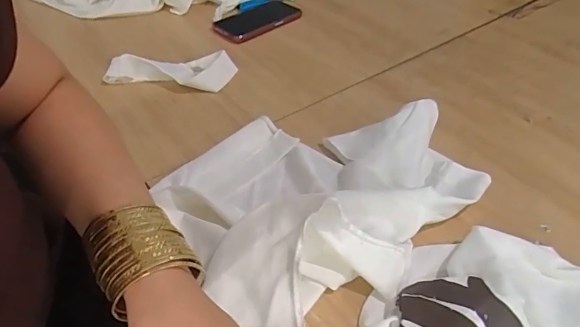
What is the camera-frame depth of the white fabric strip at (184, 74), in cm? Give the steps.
Edge pixels: (104, 75), (238, 71)
Actual size across the line of sight ≈ 20.2 cm
Size in the image = √((238 - 104)² + (75 - 71)²) = 134 px
Focal length ≈ 410 px
Distance from the camera = focal length × actual size / size in the image = 410 × 20.2 / 134 = 61.8 cm
